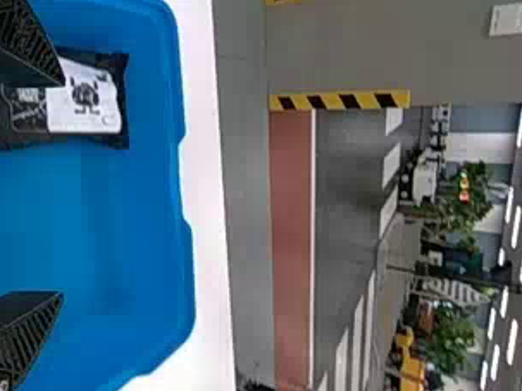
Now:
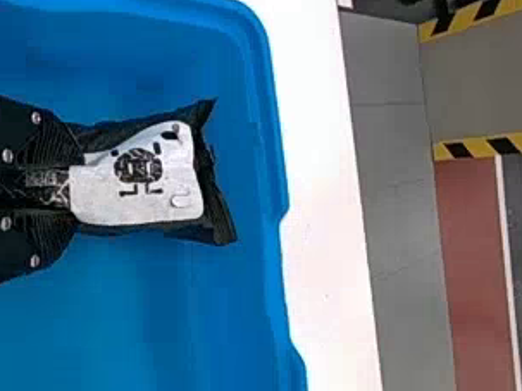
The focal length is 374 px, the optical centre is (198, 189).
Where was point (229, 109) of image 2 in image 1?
[150, 68]
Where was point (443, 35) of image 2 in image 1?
[282, 2]
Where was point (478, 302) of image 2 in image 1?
[291, 224]
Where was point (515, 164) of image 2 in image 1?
[324, 117]
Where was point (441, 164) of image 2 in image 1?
[274, 114]
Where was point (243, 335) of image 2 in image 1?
[153, 213]
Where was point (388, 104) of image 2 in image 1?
[238, 57]
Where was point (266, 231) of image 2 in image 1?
[170, 147]
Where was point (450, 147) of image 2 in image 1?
[281, 100]
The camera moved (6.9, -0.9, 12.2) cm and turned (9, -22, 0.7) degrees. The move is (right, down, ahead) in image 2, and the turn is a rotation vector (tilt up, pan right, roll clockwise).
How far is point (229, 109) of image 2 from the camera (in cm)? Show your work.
Same point in image 1: (150, 68)
Lens distortion: small
Without the rotation = (150, 68) rotated by (-9, 22, -0.7) degrees = (294, 128)
Parallax in x = 294 − 229 = 65 px
Pixels from centre = 294 − 198 = 96 px
Depth = (focal length × move right − pixels from centre × move ahead) / parallax = (374 × 6.9 − 96 × 12.2) / 65 = (2580.6 − 1171.2) / 65 = 1409.4 / 65 = 21.7 cm
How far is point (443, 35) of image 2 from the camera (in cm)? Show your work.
Same point in image 1: (282, 2)
Lens distortion: small
Without the rotation = (282, 2) rotated by (-9, 22, -0.7) degrees = (441, 44)
Parallax in y = 44 − 35 = 9 px, too small to triangulate
Depth ≈ 185.0 cm
